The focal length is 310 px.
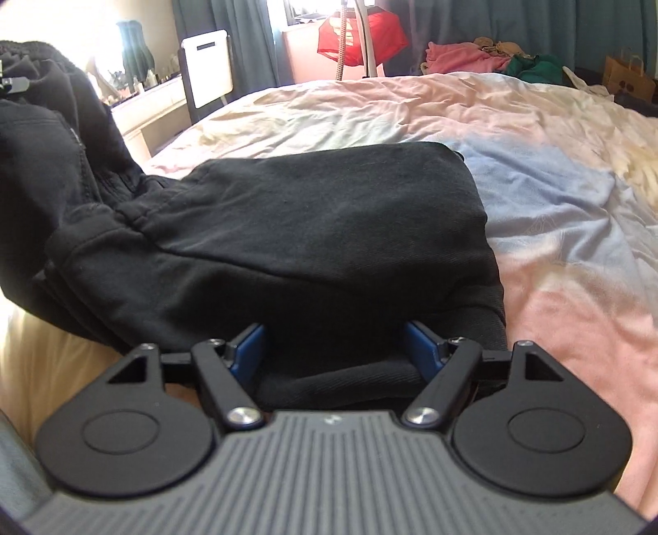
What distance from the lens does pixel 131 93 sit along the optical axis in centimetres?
138.9

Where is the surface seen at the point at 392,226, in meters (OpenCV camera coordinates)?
(0.028, -0.015, 0.150)

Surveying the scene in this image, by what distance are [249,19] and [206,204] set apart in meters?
1.996

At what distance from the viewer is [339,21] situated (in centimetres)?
112.8

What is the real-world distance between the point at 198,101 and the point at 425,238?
155.5 centimetres

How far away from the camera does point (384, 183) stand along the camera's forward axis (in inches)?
7.21

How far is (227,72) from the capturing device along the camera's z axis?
1.389 m

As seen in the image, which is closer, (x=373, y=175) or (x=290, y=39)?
(x=373, y=175)

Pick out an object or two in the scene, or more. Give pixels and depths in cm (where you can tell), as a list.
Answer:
- black trousers (312, 231)
- bed (555, 197): 25.5 cm

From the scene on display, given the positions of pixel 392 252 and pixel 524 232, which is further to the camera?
pixel 524 232

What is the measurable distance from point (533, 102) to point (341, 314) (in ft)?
2.080

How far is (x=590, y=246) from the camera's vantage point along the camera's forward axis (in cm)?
19.9

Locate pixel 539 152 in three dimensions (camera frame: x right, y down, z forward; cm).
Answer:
(28.0, -14.4, 33.6)

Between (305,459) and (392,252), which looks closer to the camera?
(305,459)

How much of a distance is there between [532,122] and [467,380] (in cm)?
52.1

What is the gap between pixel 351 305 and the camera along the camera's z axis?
0.441 ft

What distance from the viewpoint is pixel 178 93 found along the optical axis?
135.9cm

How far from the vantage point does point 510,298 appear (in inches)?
7.46
